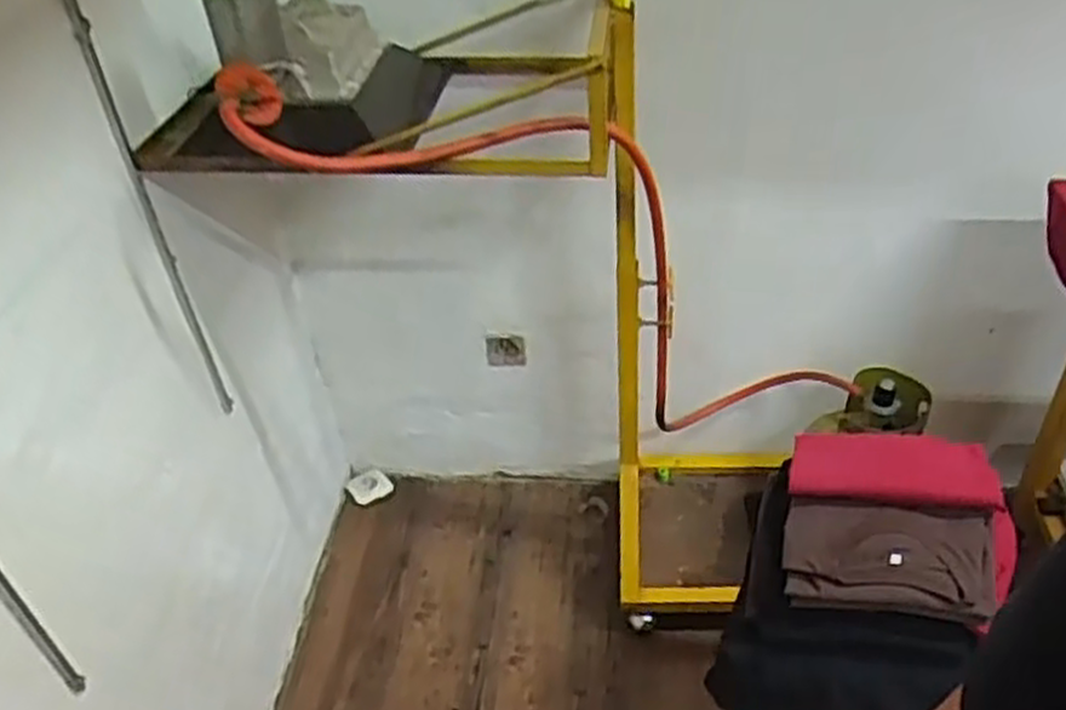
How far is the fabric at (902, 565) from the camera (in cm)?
115.7
